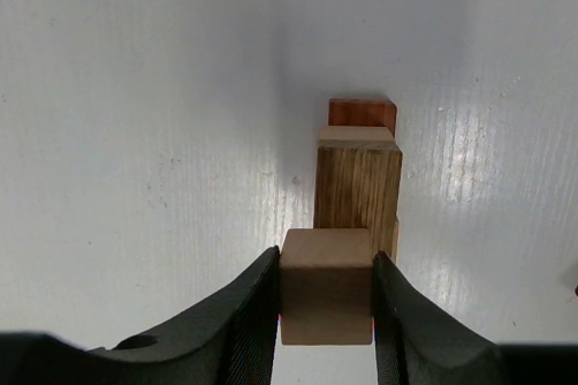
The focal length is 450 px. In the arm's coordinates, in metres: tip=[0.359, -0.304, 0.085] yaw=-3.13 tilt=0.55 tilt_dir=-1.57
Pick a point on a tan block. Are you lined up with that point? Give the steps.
Tan block: pixel (326, 297)
Spot straight below the gripper: (327, 257)
Gap right in the image ~ 0.000 m
Gap up in the image ~ -0.008 m
Image right, in the arm's axes = (cos(yaw), sin(yaw)) = (cos(-3.13), sin(-3.13)) = (-1.000, -0.012)
Image up, in the arm's axes = (-sin(yaw), cos(yaw)) = (0.012, -1.000)
Move = gap right * image right + gap up * image up = 0.000 * (-1.000, -0.012) + (-0.008) * (0.012, -1.000) = (0.000, 0.008) m
Goal = tip + move = (0.359, -0.304) + (0.000, 0.008) = (0.359, -0.296) m
Distance to move = sqrt(0.000**2 + 0.008**2) = 0.008 m
Lined up (within 0.02 m)? 0.008 < 0.02, so yes
